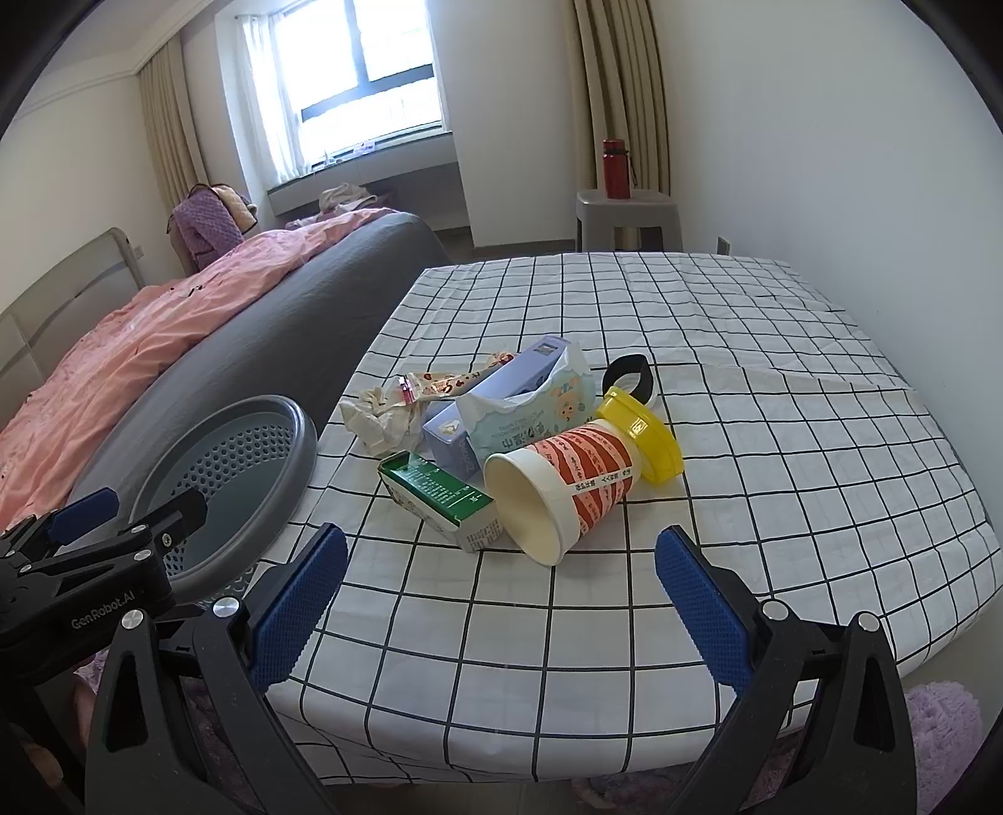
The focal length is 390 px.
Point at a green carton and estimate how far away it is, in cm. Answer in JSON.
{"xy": [439, 494], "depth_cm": 22.6}
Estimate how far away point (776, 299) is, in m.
0.444
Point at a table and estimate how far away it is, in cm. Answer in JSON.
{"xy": [751, 439], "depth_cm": 27.1}
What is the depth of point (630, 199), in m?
0.931
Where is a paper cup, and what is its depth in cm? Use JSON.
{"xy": [563, 482], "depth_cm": 19.9}
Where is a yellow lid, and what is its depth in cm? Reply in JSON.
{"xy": [645, 432], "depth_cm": 22.1}
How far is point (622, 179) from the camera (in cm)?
91.5
